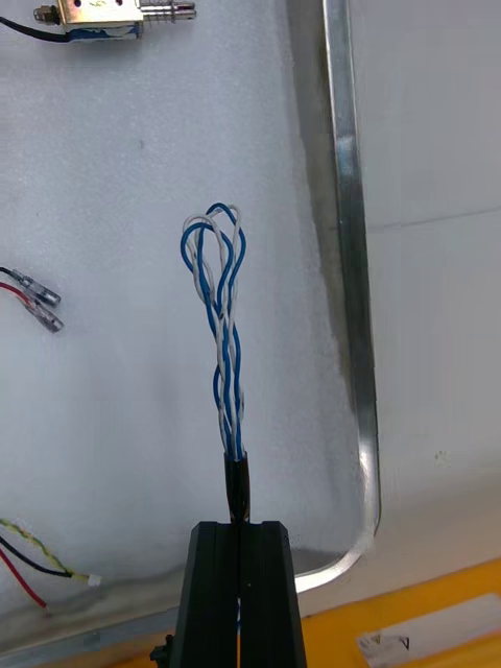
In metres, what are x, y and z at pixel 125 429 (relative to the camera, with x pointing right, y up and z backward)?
(-0.057, -0.047, -0.201)

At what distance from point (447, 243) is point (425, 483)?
145mm

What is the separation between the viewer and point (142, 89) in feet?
0.57

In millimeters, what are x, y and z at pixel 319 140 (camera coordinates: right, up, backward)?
(37, 92, -194)

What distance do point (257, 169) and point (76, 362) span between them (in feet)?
0.40

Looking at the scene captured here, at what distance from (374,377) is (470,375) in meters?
0.09

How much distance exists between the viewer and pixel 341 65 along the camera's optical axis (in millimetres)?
163

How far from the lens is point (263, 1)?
177 mm

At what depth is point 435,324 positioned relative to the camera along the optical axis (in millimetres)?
230

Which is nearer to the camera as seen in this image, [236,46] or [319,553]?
[236,46]

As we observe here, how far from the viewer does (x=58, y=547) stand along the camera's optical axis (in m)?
0.21

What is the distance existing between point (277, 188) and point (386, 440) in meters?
0.15

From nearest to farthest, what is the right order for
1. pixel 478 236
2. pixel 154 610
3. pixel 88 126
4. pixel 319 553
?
pixel 88 126 < pixel 154 610 < pixel 478 236 < pixel 319 553

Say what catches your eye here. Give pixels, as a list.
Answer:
- cable (221, 313)

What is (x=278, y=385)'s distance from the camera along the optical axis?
8.43 inches

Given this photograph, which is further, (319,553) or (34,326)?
(319,553)

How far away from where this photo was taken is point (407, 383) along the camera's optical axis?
9.24 inches

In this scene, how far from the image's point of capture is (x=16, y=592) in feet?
0.68
